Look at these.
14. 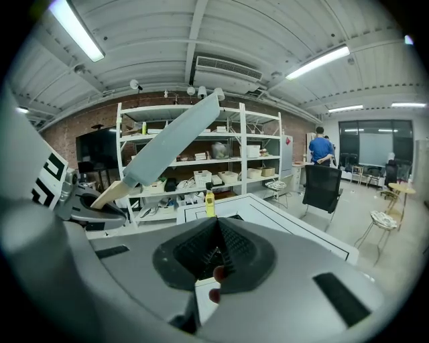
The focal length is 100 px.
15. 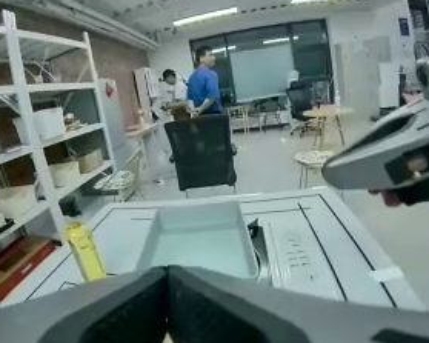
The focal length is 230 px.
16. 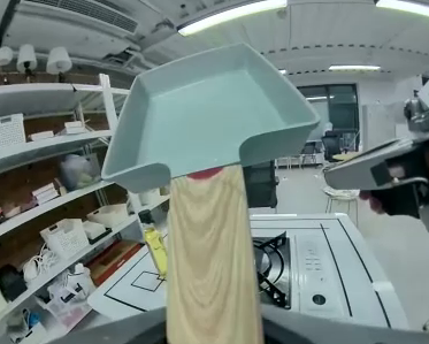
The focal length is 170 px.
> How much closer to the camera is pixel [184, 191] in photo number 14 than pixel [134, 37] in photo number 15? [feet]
7.8 ft.
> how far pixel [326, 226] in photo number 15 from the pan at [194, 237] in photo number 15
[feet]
1.1 ft.
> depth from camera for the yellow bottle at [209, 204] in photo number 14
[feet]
1.6 ft.
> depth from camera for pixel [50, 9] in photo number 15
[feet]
6.0 ft.
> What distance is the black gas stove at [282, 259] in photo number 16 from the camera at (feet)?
1.1 ft.
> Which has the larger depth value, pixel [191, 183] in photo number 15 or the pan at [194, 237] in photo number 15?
Pixel [191, 183] in photo number 15.
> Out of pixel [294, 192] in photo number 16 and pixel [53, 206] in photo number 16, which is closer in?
Pixel [53, 206] in photo number 16.
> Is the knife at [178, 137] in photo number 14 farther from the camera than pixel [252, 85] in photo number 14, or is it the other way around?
Pixel [252, 85] in photo number 14.
